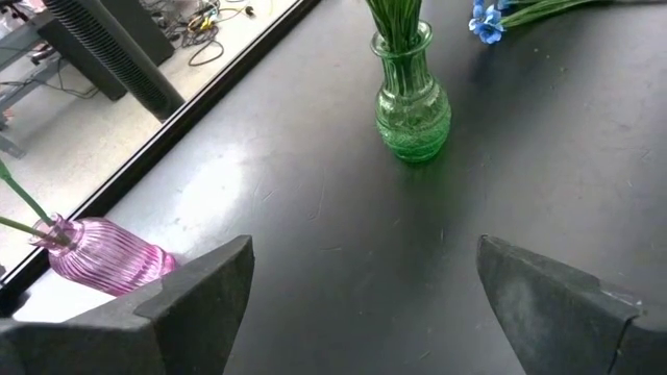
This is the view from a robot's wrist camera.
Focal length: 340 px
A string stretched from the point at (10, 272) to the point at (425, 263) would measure 0.51 meters.
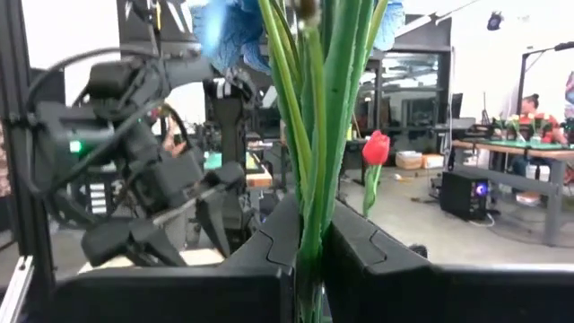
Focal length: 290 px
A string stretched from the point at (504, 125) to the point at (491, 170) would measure 0.52 meters.
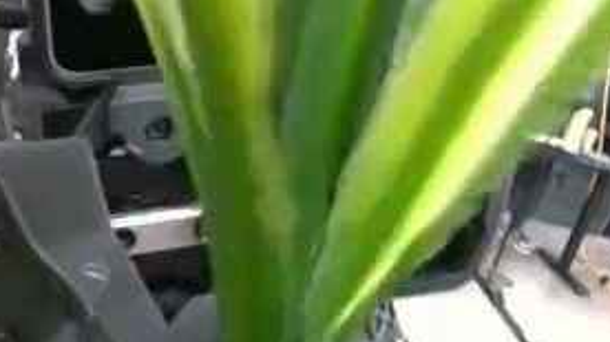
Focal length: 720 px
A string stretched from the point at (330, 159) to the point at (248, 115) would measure 0.01 meters.
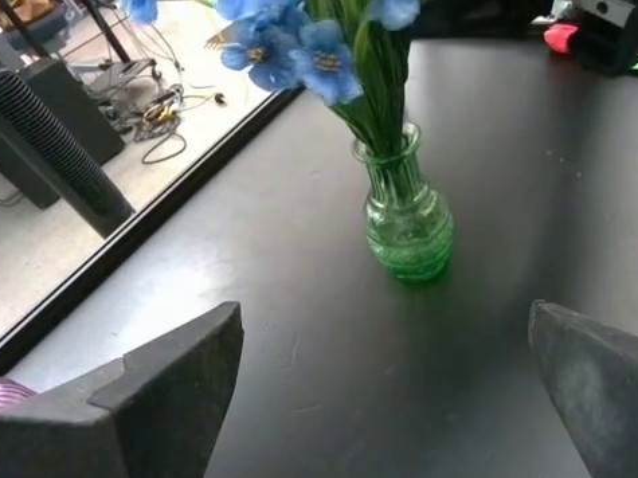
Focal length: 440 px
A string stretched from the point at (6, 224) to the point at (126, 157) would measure 0.76 meters.
